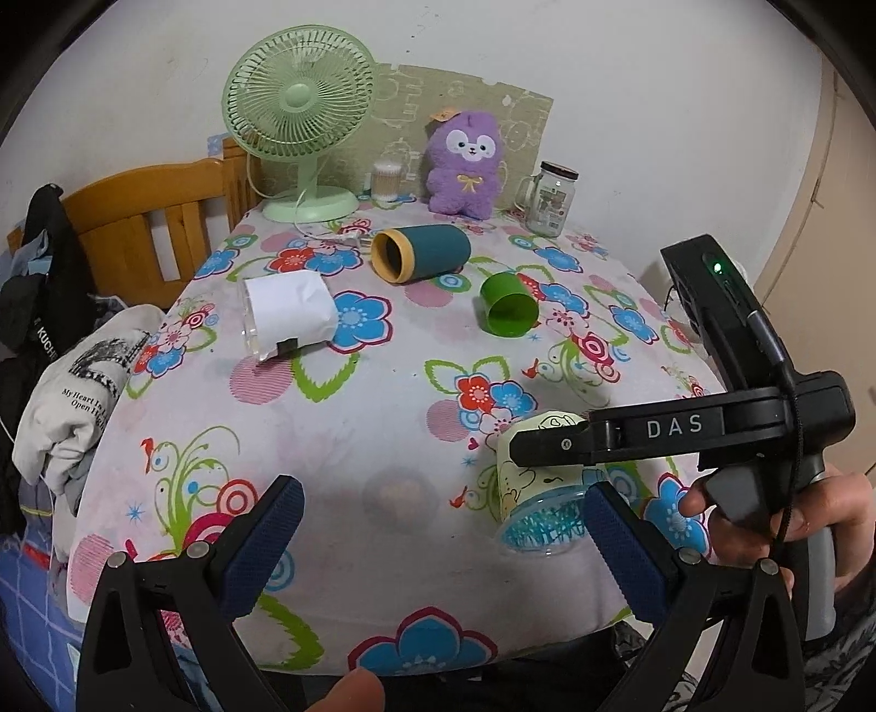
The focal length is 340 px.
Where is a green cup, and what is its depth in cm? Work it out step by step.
Location: (521, 315)
Opposite edges: (504, 272), (515, 336)
Size in the image = √((515 - 504)² + (336 - 272)²) = 65 px
Real size ≈ 6.6 cm
Depth = focal length × real size / size in the image = 340 × 6.6 / 65 = 34.5 cm
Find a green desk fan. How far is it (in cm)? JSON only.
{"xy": [299, 109], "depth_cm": 29.8}
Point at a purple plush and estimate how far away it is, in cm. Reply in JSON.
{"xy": [464, 151], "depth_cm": 49.1}
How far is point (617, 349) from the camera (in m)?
0.355
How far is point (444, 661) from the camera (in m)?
0.135
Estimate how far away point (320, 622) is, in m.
0.139
